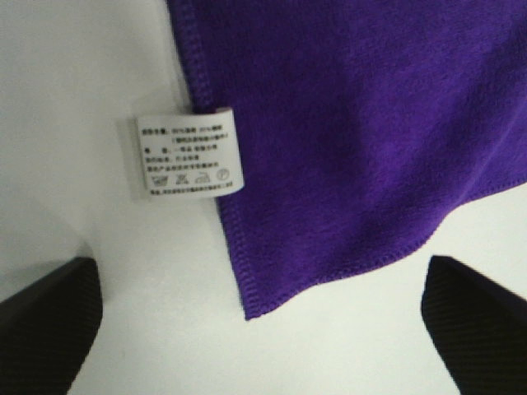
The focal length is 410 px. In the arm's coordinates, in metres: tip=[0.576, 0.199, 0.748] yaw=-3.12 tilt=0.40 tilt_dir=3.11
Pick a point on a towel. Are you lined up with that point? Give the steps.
Towel: at (381, 110)
Spot straight below the gripper: (238, 252)
Error right in the picture ≈ 0.053 m
Error up in the picture ≈ 0.046 m
Picture right, in the arm's axes = (cos(yaw), sin(yaw)) = (cos(-3.12), sin(-3.12)) = (-1.000, -0.022)
Picture up, in the arm's axes = (-sin(yaw), cos(yaw)) = (0.022, -1.000)
Move = error right · picture right + error up · picture up = 0.053 · (-1.000, -0.022) + 0.046 · (0.022, -1.000) = (-0.052, -0.047) m
Goal = tip + move = (0.576, 0.199) + (-0.052, -0.047) = (0.524, 0.152) m
Length of the move = √((-0.052)² + (-0.047)²) = 0.070 m
Lined up (within 0.02 m)? 0.070 ≥ 0.02, so no
